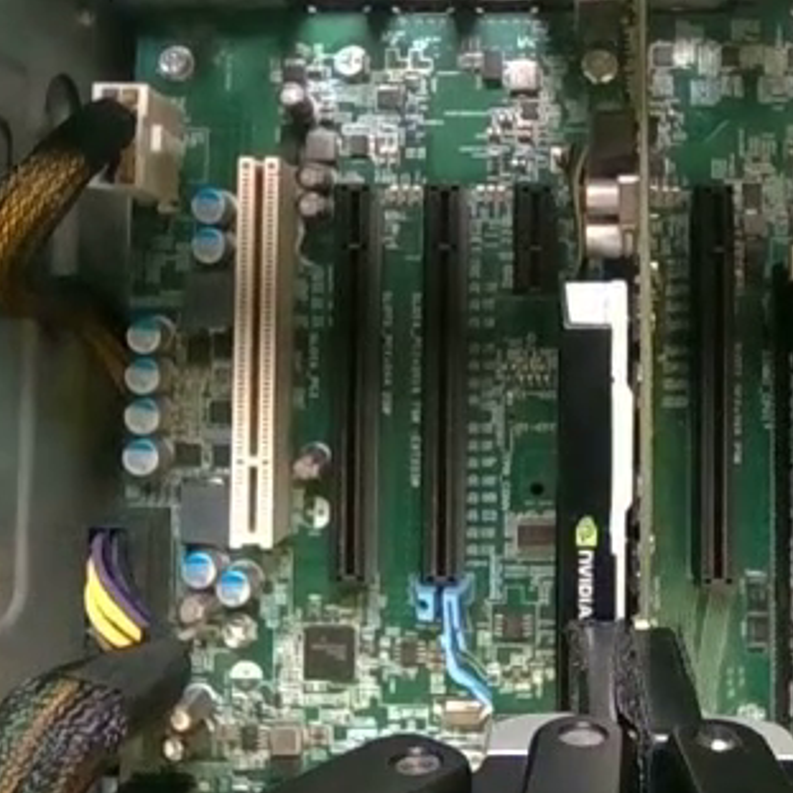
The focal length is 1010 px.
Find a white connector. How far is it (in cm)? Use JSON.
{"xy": [149, 164], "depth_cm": 21.7}
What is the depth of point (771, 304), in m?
0.233
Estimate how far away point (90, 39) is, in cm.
23.1
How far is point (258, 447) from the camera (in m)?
0.220
